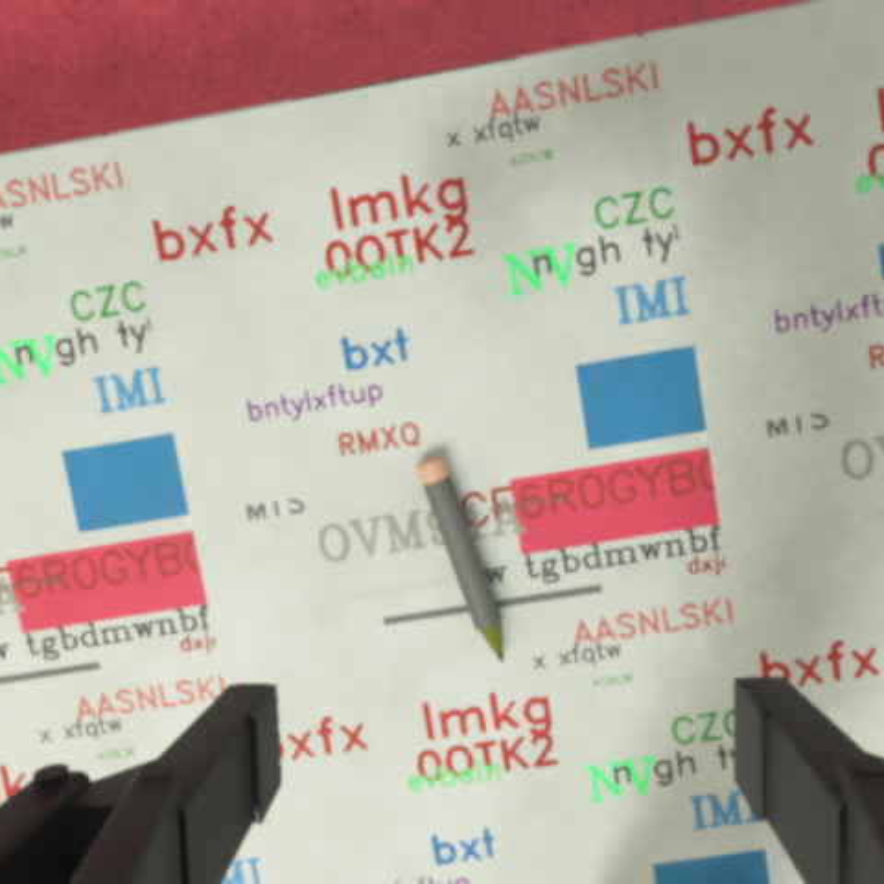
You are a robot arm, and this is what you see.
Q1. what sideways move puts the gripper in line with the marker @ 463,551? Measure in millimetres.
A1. 16 mm to the left

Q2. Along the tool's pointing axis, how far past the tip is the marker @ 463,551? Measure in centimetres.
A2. about 23.5 cm

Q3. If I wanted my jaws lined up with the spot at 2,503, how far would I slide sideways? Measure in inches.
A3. 9.7 in to the left

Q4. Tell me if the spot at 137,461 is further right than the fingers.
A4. no

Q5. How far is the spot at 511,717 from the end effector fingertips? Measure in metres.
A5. about 0.272 m

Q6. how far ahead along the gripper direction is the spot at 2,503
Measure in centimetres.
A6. about 24.7 cm

